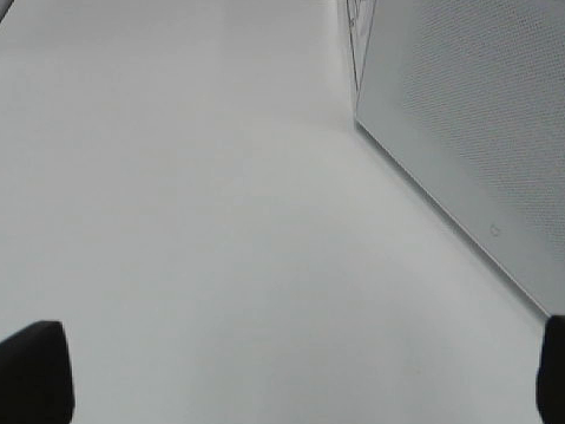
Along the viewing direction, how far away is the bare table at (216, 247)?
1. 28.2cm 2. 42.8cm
2. 42.8cm
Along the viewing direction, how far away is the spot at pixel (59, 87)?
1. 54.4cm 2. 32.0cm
1. 54.4cm
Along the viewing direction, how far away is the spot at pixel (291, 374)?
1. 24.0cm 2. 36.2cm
2. 36.2cm
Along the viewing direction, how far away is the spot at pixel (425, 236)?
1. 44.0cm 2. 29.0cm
1. 44.0cm
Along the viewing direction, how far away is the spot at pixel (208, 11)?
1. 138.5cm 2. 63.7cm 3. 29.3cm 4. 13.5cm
2. 63.7cm
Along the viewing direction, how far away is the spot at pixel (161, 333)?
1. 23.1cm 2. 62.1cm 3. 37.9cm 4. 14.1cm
3. 37.9cm
